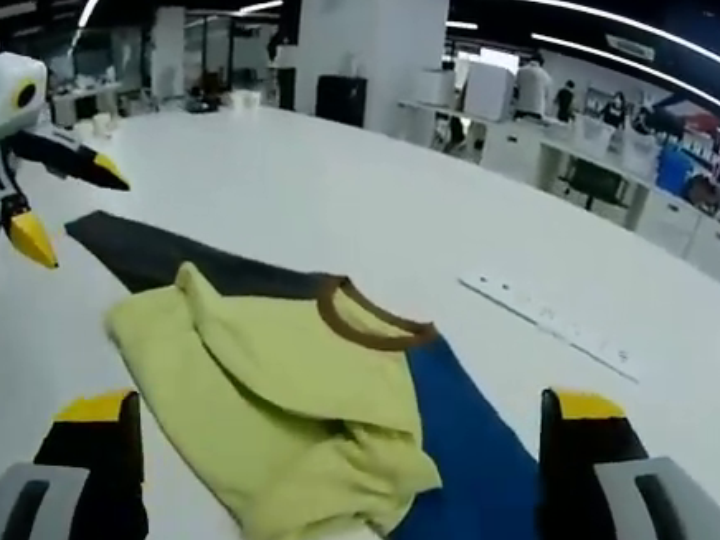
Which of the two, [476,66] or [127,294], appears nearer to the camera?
[127,294]

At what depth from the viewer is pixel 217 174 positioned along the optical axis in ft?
2.296

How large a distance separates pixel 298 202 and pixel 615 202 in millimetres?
2949

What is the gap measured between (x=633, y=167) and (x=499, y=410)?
2.243m

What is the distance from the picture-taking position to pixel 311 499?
0.643 ft

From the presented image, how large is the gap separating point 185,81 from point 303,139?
5.295 meters

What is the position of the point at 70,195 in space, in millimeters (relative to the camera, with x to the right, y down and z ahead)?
(-619, -147, 548)

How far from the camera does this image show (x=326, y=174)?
75.2 centimetres

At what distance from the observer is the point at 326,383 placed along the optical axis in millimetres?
296

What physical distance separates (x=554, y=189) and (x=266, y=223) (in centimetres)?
267.6

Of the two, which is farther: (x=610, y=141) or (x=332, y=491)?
(x=610, y=141)

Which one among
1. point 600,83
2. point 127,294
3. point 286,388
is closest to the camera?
point 286,388

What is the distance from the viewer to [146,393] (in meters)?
0.246

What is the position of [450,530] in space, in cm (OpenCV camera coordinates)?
(6.4, 18.2, 18.8)

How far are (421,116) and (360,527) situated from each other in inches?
129.96

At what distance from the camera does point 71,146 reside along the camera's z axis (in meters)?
0.233

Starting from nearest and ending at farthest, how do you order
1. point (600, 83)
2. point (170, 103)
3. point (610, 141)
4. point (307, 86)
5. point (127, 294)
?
1. point (127, 294)
2. point (610, 141)
3. point (307, 86)
4. point (170, 103)
5. point (600, 83)

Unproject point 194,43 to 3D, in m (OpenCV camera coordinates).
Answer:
(-2.712, -3.689, 4.400)

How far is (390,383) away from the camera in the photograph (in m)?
0.305

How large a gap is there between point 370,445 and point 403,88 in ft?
10.084

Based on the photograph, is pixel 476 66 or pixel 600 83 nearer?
pixel 476 66

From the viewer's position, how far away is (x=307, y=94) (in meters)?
2.989

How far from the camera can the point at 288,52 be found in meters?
3.070
